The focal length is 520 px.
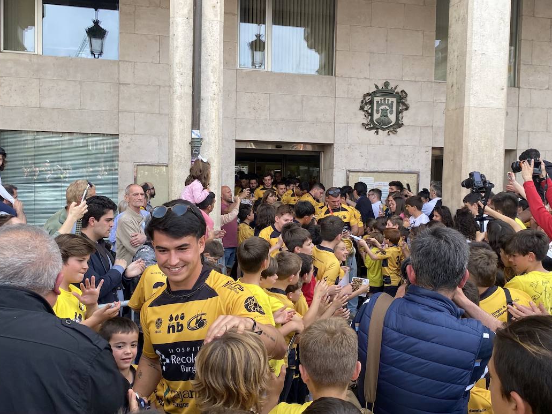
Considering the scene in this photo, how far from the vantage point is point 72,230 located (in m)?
4.62

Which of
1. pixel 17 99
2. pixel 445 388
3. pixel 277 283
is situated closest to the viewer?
pixel 445 388

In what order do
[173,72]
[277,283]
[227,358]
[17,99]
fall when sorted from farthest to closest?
[17,99] > [173,72] > [277,283] > [227,358]

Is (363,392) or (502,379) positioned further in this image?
(363,392)

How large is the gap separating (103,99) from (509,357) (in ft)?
37.5

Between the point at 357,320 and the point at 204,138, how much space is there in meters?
5.80

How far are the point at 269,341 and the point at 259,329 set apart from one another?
0.26ft

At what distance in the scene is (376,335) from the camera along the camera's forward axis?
2.58 metres

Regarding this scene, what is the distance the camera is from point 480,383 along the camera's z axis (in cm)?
305

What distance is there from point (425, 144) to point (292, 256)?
387 inches

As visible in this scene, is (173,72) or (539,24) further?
(539,24)

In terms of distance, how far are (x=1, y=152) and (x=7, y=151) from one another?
136 inches

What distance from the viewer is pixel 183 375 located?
241 cm

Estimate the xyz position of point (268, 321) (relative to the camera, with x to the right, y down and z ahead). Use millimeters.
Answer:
(-35, 550, 2489)

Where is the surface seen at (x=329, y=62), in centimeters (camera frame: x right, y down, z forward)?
(135, -362, 1298)

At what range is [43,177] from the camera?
38.0 feet

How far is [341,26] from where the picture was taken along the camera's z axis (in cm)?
1265

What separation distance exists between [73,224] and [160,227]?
2.19 m

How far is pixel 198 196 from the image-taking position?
670 centimetres

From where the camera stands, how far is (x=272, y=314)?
9.34 ft

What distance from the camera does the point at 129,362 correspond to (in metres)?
3.36

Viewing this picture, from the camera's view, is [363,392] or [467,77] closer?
[363,392]

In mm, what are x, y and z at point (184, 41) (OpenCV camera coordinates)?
(-1413, -2558, 8055)
